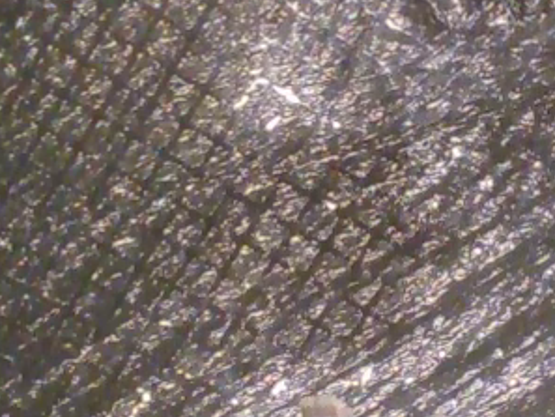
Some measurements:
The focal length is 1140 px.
Tell me how far into the scene the crinkled black mat at (x=307, y=105) sits, measured from the camera. Answer in mm. Just the number.
=> 274
The crinkled black mat at (x=307, y=105) to point (x=434, y=98), how far? Answer in mm. Just the number.
=> 31
I'd like the distance from the camera to point (x=468, y=384). Answer in mm. Just the number.
=> 290
How far into the scene is point (x=486, y=167), counting from the camera? Answer in mm. Just the number.
=> 279
